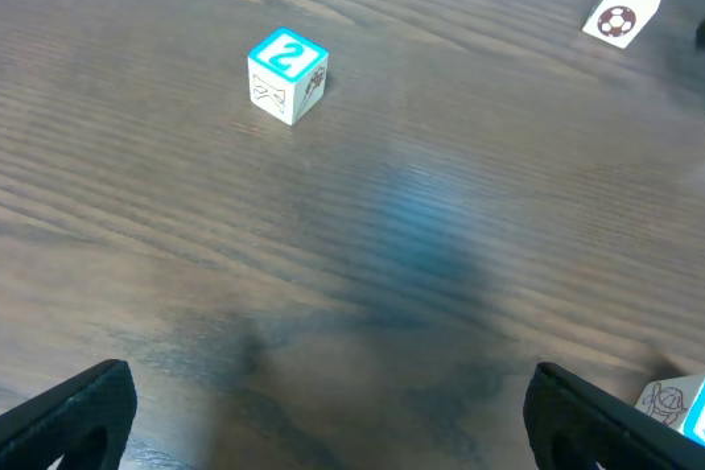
- Is the white cube seen at (287, 61) small enough across to fit a 20 millimeters opening?
= Nope.
- The white cube seen at (287, 61) — depth? Use millimeters. No need to be exact. Just the number.
= 206
